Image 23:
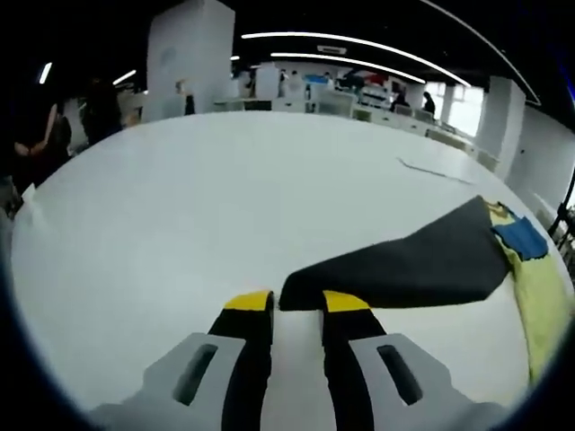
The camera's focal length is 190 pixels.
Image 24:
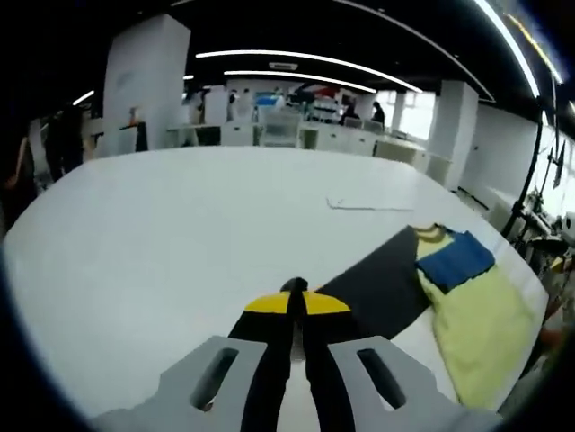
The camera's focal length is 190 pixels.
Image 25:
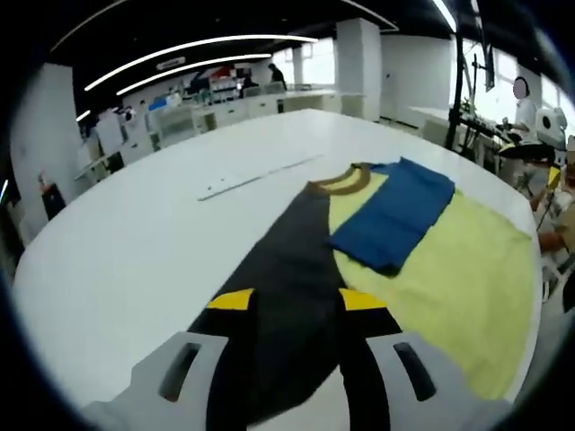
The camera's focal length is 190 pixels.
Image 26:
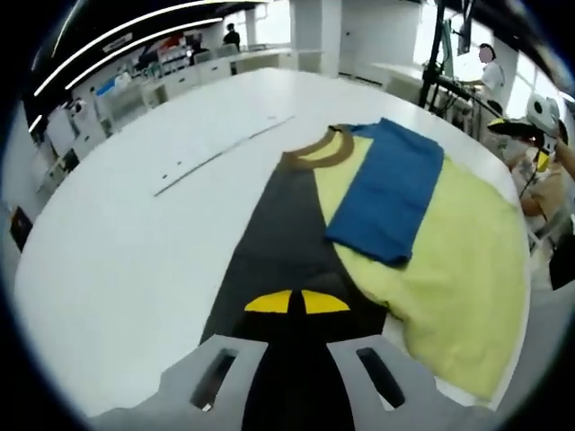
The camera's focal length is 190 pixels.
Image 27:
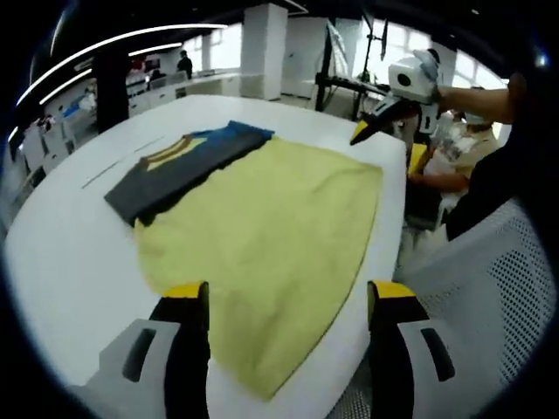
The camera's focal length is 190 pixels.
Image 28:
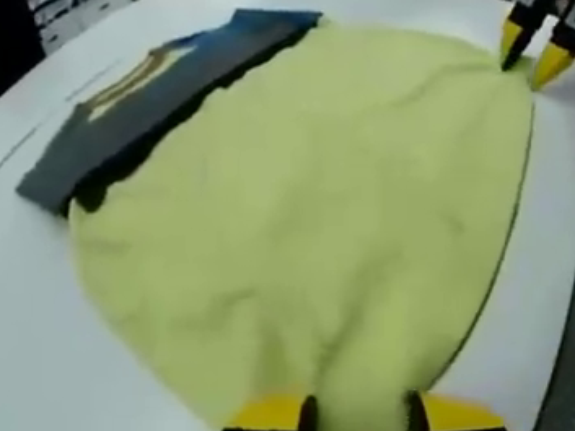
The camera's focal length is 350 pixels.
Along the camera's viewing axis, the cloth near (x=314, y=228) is 0.17 metres out.
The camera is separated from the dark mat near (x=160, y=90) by 0.30 metres.
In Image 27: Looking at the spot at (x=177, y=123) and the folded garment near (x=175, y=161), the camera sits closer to the folded garment near (x=175, y=161).
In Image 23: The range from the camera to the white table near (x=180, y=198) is 0.22 metres.
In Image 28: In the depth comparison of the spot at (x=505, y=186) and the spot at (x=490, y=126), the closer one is the spot at (x=505, y=186).
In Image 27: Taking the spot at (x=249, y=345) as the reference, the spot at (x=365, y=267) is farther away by 0.07 metres.
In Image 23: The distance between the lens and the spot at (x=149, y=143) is 0.45 metres.
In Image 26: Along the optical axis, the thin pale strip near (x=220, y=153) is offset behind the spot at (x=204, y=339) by 0.16 metres.
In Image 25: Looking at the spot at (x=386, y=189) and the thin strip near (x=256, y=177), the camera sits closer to the spot at (x=386, y=189).
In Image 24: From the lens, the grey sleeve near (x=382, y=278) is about 0.27 metres away.
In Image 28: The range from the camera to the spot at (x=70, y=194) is 0.21 metres.
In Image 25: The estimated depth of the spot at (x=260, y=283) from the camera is 0.18 metres.
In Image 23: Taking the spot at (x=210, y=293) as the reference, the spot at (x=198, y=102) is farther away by 1.81 metres.
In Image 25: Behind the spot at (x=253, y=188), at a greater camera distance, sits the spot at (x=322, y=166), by 0.05 metres.
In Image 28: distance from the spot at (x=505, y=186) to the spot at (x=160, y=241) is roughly 0.19 metres
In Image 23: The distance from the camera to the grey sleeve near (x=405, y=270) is 0.14 metres.
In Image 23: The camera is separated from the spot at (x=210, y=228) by 0.18 metres.
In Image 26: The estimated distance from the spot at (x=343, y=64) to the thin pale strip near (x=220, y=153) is 5.19 metres.
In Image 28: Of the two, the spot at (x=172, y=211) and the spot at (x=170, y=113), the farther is the spot at (x=170, y=113).
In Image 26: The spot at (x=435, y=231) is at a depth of 0.18 metres.
